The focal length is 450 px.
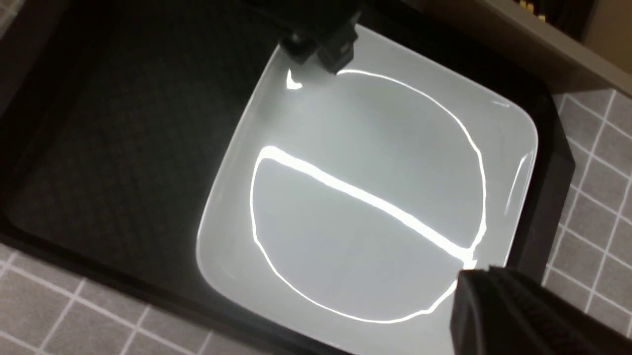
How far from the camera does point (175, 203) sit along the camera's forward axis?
1.090 ft

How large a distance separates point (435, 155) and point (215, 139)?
183mm

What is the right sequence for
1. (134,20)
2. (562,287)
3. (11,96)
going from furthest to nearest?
(562,287)
(134,20)
(11,96)

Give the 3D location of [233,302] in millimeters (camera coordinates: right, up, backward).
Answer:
(-68, -86, -329)

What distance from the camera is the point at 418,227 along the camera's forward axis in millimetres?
368

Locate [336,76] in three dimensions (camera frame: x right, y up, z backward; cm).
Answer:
(0.9, 9.1, -37.0)

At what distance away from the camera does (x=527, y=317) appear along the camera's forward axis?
90 mm

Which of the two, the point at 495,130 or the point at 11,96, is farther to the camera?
the point at 495,130

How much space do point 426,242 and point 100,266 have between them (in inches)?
9.70

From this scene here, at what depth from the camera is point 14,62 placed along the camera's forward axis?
0.30 meters

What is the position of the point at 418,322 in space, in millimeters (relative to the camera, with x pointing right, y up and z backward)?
(74, -108, -354)

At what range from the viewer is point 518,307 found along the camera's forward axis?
0.09 m

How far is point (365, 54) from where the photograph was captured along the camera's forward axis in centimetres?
37.6

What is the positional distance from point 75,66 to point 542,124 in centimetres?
38.4

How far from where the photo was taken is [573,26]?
0.43 m

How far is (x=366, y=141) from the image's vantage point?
0.37 metres

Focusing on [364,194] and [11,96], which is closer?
[11,96]

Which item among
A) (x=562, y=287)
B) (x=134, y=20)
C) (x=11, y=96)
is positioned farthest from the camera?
(x=562, y=287)

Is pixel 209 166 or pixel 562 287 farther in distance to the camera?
pixel 562 287

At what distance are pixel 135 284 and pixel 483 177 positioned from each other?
28.9 cm

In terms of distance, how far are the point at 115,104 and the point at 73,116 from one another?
0.03 m

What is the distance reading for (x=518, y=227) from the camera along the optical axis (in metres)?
0.38

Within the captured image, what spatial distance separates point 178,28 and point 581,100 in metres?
0.37
